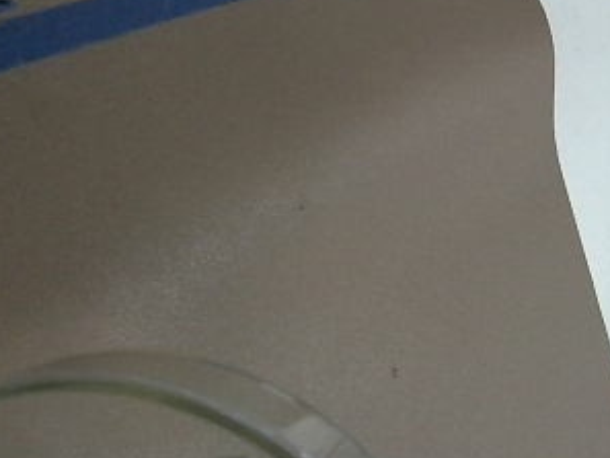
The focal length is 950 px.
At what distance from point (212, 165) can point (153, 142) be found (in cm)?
1.8

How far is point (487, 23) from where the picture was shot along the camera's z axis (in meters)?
0.319

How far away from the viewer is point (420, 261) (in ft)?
0.953

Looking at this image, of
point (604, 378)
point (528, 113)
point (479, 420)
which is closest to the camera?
point (479, 420)

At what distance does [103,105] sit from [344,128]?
0.250 ft

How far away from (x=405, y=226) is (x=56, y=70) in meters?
0.118

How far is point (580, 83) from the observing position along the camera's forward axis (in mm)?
563

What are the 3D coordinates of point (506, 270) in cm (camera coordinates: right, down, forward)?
(6.8, 1.4, 32.1)

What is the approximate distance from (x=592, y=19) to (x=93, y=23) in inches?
17.14

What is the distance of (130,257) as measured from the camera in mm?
222

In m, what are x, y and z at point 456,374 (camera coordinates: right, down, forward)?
(0.048, 0.045, 0.300)

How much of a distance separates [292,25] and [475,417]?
13.7 cm

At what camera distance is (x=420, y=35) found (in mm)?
295

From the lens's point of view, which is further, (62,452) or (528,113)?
(528,113)

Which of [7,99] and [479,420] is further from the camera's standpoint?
[479,420]

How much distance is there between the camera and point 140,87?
0.740 ft

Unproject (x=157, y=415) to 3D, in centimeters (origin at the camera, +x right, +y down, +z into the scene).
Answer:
(-3.2, 4.1, 21.9)

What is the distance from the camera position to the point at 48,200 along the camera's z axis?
209 mm

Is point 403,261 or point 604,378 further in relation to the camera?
point 604,378

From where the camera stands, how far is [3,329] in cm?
20.2

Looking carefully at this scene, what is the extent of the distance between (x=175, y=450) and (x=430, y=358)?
0.320ft

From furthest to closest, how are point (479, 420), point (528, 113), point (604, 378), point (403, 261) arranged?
point (604, 378) → point (528, 113) → point (479, 420) → point (403, 261)

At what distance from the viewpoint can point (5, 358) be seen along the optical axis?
20.2cm
